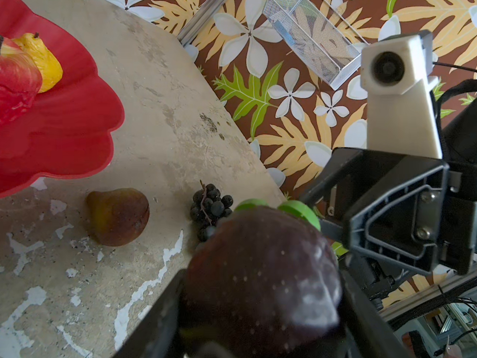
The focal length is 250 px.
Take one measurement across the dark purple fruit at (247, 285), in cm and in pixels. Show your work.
Actual span ≈ 4.8 cm
Endpoints: (184, 279), (341, 294)
Span in pixels = √((341 - 184)² + (294 - 279)²) = 158 px
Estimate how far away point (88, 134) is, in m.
0.271
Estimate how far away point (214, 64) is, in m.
0.853
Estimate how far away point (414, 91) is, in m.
0.164
